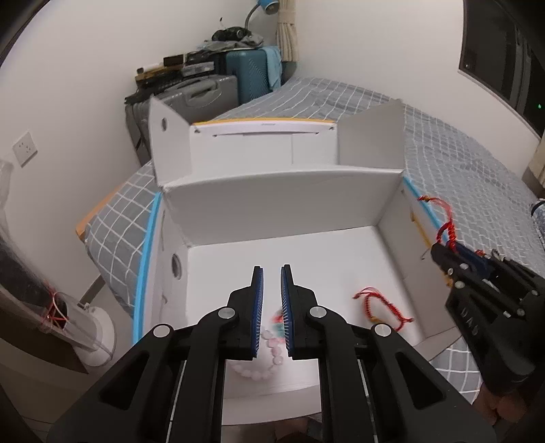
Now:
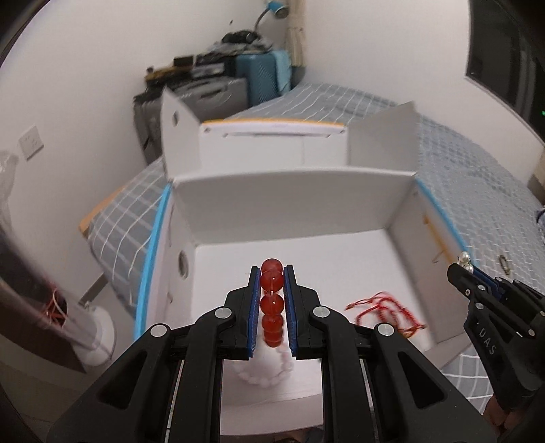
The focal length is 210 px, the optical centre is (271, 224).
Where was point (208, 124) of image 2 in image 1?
[197, 125]
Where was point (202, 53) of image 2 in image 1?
[192, 51]
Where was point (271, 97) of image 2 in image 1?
[262, 93]
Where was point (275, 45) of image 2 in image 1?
[265, 40]
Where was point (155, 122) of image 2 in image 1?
[146, 124]
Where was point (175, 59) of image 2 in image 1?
[165, 58]
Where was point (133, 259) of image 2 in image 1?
[129, 262]
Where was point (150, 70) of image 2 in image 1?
[140, 71]
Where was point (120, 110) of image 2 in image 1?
[111, 112]
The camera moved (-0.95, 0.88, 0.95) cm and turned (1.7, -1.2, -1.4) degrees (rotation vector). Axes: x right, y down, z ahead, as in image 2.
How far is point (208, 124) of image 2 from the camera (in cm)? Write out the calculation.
Match in image 1: (197, 125)
Lens distortion: too large to triangulate
Depth ≈ 40.8 cm
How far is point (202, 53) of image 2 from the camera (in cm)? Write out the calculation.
Match in image 1: (192, 51)
Lens distortion: too large to triangulate
Depth ≈ 71.4 cm
